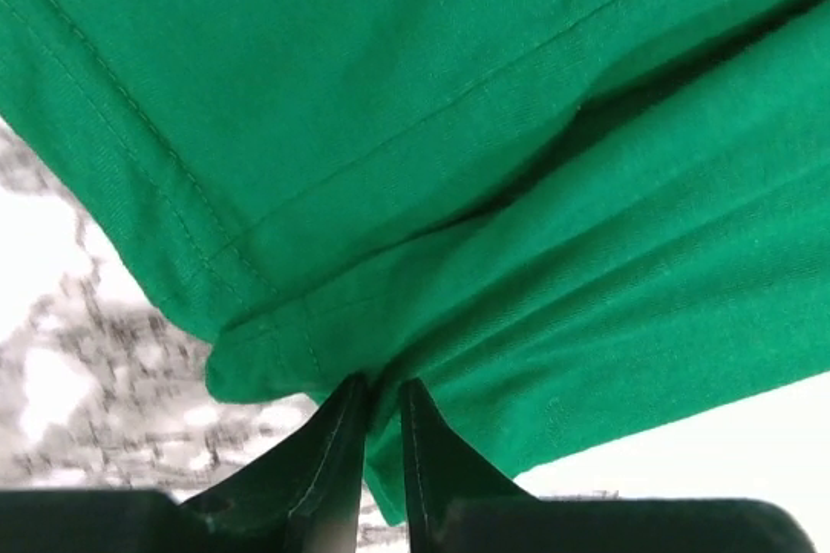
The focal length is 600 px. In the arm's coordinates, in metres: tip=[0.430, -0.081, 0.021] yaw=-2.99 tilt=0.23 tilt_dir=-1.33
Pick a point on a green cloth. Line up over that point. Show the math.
Green cloth: pixel (568, 183)
Going straight down, the gripper lands at: (382, 389)
Gap right in the picture ≈ 0.037 m
Gap up in the picture ≈ 0.056 m
Picture right, in the arm's axes = (cos(yaw), sin(yaw)) = (cos(-2.99), sin(-2.99)) = (-0.989, -0.151)
Picture up, in the arm's axes = (-sin(yaw), cos(yaw)) = (0.151, -0.989)
Move = gap right * picture right + gap up * picture up = 0.037 * (-0.989, -0.151) + 0.056 * (0.151, -0.989) = (-0.028, -0.061) m
Target = tip + move = (0.430, -0.081) + (-0.028, -0.061) = (0.402, -0.142) m
Length of the move = sqrt((-0.028)^2 + (-0.061)^2) = 0.067 m
Lined up before moving (within 0.02 m)? 0.067 >= 0.02, so no
